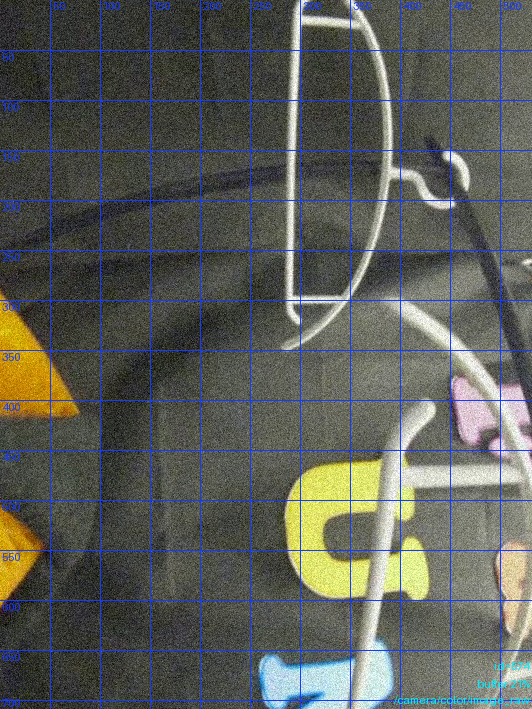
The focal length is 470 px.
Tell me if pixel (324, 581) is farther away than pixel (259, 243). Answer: nope
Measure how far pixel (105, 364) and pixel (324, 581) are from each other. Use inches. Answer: Roughly 27.3 inches.
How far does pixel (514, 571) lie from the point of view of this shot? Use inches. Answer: It's 34.1 inches away.
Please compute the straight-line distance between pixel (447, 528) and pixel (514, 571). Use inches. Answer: Around 9.6 inches.
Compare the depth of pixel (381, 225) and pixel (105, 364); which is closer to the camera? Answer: Pixel (105, 364) is the nearer one.
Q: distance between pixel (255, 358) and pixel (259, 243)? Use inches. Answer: 11.0 inches
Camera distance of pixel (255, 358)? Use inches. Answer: That's 39.0 inches.
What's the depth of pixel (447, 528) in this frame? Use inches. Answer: The camera is 36.1 inches from pixel (447, 528).
